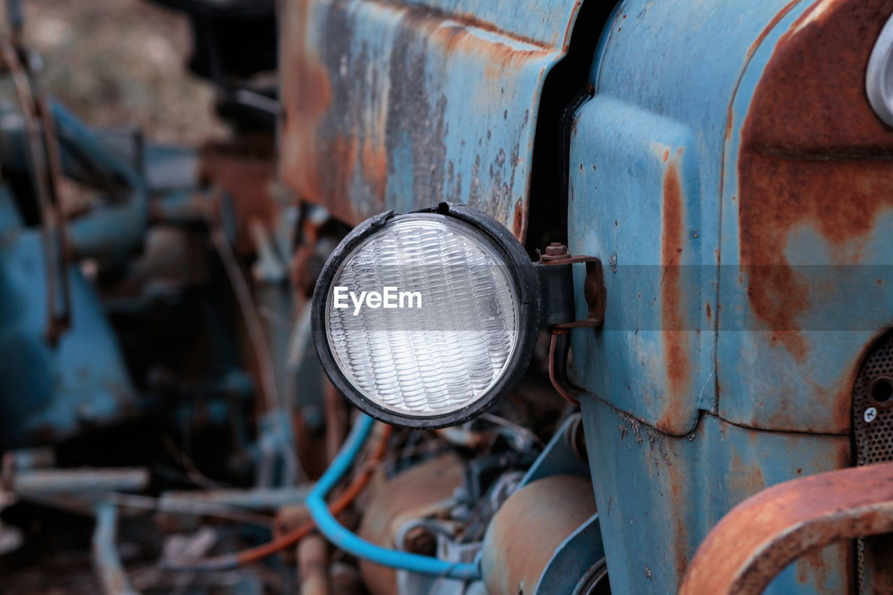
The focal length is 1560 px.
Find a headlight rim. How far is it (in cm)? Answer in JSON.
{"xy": [523, 321], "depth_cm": 81.4}
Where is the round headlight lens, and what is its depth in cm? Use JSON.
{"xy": [423, 318], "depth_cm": 82.4}
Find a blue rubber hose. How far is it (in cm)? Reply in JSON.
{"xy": [362, 544], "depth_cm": 112.5}
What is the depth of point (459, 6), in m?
1.06
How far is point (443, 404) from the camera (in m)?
0.82
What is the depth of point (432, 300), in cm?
82.3
